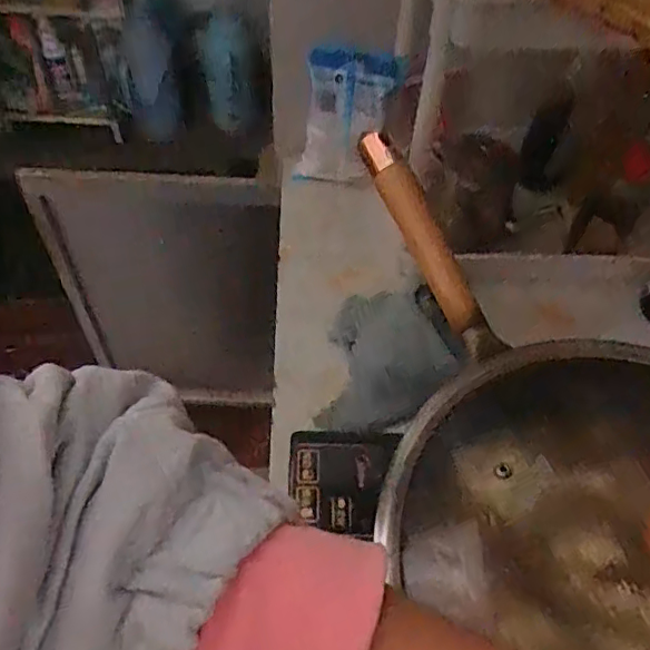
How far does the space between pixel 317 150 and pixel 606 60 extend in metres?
0.320

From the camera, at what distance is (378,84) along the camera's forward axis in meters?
0.708

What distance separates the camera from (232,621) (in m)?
0.186

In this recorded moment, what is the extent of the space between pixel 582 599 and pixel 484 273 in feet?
1.169

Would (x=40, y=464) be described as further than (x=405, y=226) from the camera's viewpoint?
No

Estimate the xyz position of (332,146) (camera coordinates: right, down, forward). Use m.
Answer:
(0.009, -0.214, 0.747)

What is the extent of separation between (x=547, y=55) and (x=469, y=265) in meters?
0.222

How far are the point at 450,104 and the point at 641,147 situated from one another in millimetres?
207

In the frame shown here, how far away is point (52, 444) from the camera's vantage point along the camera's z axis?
0.603 feet

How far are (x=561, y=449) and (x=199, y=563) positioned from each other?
0.378 metres

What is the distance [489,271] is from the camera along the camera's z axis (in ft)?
2.205

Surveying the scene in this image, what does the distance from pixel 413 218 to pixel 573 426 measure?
0.702 ft

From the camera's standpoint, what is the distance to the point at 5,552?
0.168 metres

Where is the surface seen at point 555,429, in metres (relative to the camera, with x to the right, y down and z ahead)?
(0.181, 0.082, 0.489)

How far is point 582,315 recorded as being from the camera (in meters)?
0.700

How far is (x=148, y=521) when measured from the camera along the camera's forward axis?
192 millimetres

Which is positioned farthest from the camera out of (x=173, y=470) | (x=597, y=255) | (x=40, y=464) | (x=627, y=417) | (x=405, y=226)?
(x=597, y=255)

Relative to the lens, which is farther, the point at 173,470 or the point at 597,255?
the point at 597,255

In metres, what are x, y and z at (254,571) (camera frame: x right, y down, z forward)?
(-0.022, 0.076, 0.192)

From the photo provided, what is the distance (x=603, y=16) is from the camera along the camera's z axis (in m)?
0.621

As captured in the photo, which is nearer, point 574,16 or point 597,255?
point 574,16

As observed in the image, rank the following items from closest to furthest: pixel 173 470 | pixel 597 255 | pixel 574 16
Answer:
pixel 173 470
pixel 574 16
pixel 597 255

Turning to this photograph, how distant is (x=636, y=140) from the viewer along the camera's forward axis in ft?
2.119
